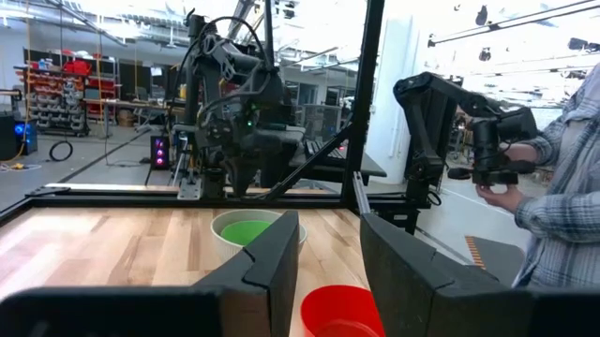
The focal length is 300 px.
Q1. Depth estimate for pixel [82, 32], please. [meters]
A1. 3.967 meters

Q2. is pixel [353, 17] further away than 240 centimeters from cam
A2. Yes

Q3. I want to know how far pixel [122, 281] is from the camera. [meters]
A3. 0.428 meters

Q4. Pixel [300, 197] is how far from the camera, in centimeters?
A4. 86.1 centimeters

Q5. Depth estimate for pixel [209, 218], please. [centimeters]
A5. 68.0 centimeters

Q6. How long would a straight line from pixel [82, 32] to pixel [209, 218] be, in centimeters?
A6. 467.8 centimeters

